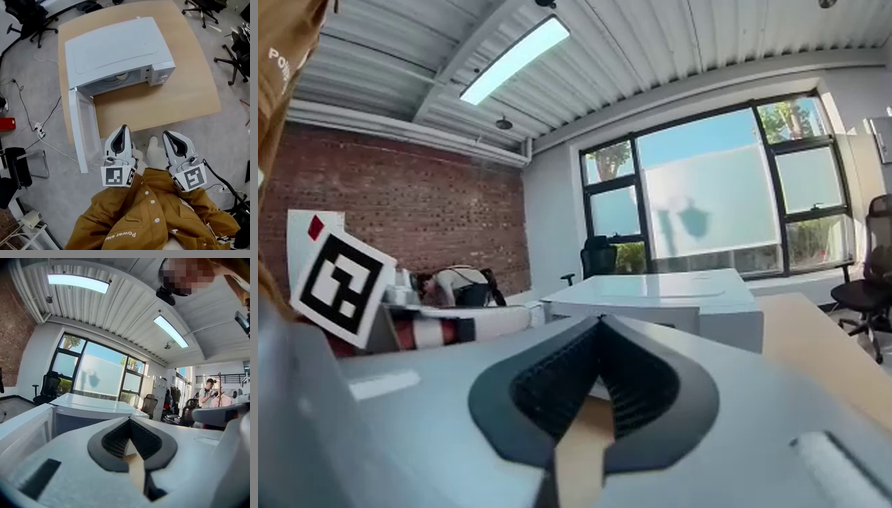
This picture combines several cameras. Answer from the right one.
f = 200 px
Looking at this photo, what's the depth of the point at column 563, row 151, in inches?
117.6 inches
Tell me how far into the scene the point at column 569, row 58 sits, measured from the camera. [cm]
151.2 centimetres
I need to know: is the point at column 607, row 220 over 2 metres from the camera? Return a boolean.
true
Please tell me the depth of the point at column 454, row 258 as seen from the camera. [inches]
106.7 inches
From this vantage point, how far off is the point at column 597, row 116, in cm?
247.7 centimetres
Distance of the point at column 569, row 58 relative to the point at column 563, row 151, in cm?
151.9 centimetres
